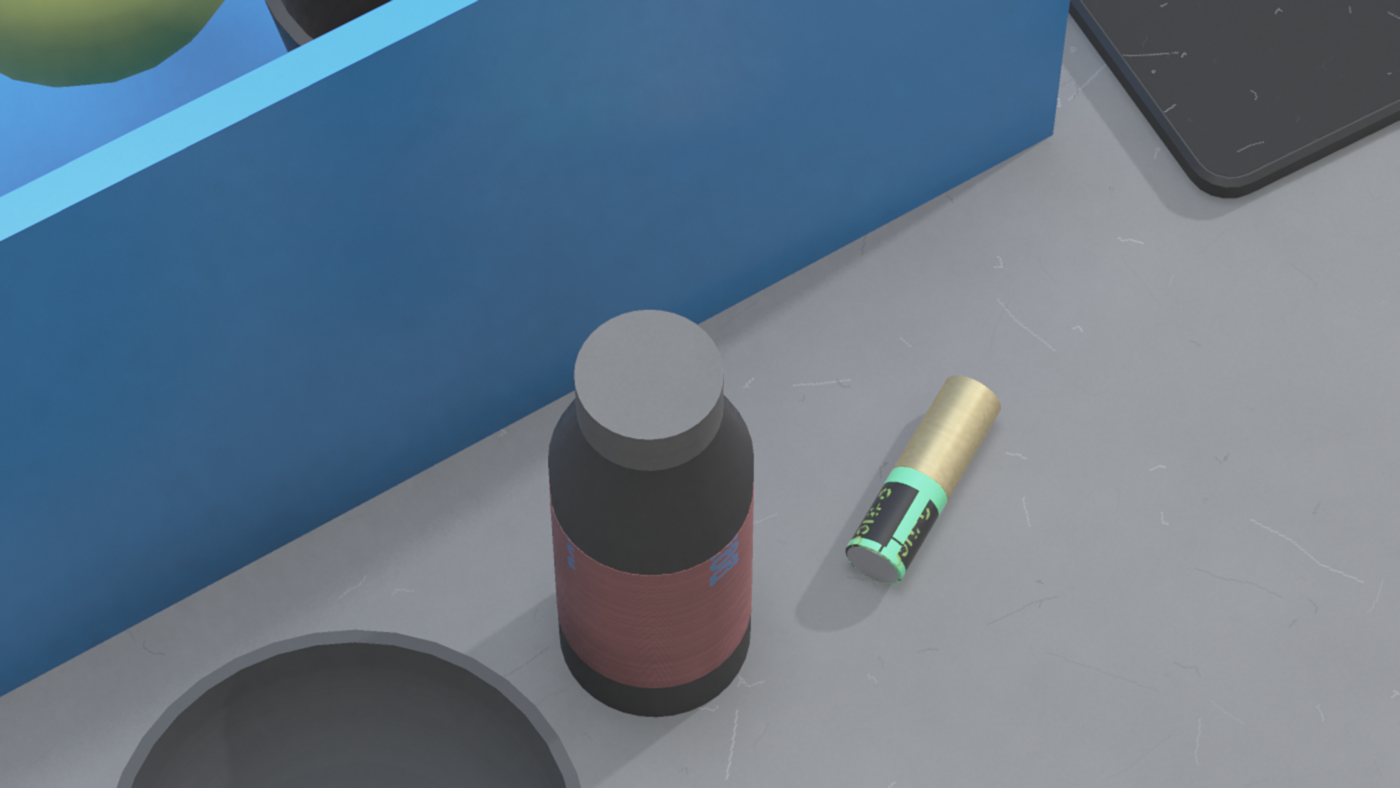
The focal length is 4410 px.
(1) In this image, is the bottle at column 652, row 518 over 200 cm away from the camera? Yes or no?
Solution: No
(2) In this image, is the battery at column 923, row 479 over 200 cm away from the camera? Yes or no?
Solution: No
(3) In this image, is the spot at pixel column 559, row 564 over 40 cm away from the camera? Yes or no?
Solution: Yes
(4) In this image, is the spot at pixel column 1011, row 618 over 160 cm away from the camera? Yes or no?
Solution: No
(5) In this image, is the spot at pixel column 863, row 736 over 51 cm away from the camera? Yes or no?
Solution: Yes
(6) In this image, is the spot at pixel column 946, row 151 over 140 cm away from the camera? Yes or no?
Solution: No
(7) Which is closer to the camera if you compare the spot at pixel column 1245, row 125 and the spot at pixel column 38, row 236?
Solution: The spot at pixel column 38, row 236.
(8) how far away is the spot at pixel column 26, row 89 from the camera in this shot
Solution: It's about 105.3 cm away.
